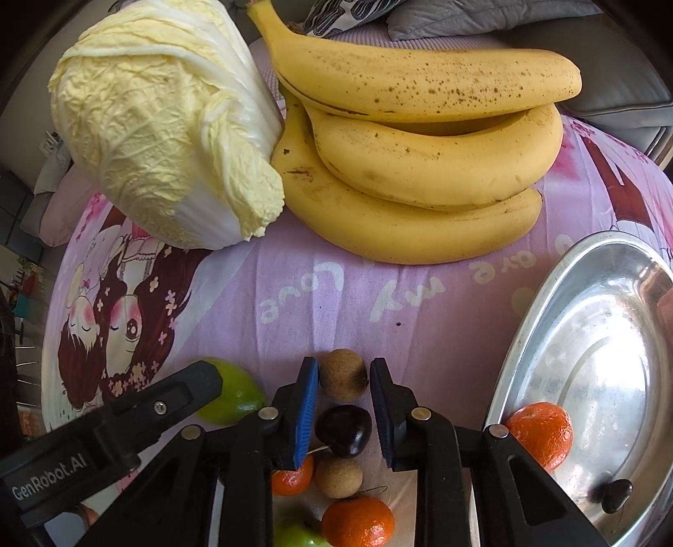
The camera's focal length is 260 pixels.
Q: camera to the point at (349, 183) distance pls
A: 0.112 m
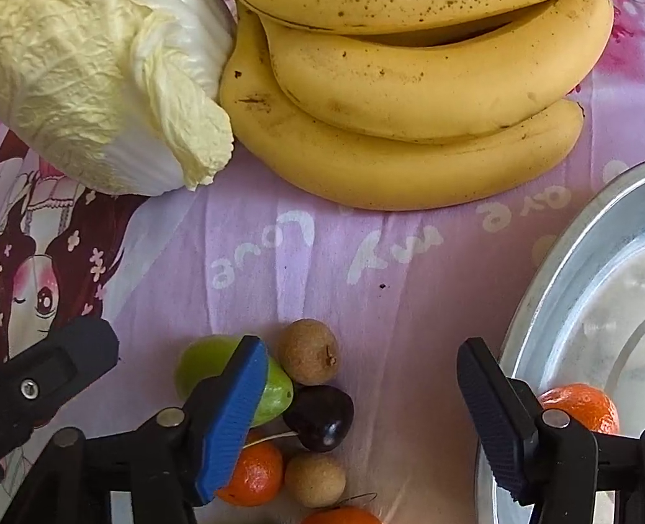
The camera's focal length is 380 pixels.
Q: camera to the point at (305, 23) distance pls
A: 0.113 m
